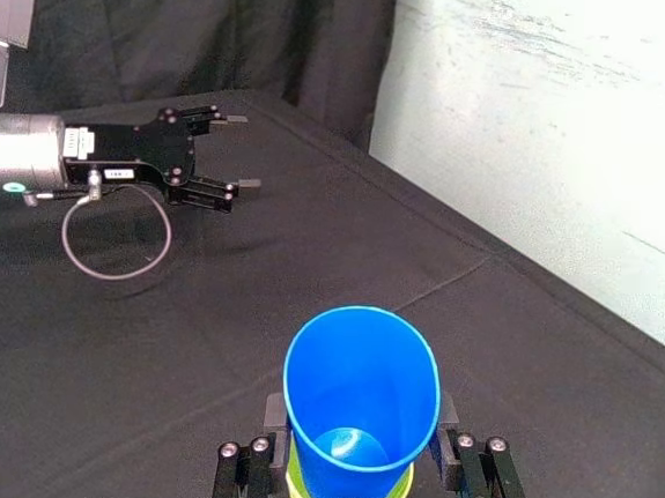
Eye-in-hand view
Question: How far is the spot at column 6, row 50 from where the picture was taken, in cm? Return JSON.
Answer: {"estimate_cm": 26.4}

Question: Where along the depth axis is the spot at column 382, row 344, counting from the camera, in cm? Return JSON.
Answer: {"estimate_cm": 17.8}

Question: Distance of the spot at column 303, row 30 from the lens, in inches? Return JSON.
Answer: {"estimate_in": 32.6}

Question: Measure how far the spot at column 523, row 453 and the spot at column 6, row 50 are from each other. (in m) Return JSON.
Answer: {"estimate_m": 0.421}

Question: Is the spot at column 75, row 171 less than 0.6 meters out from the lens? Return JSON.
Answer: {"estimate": true}

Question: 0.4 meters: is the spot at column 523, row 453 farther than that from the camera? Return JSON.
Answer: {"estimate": false}

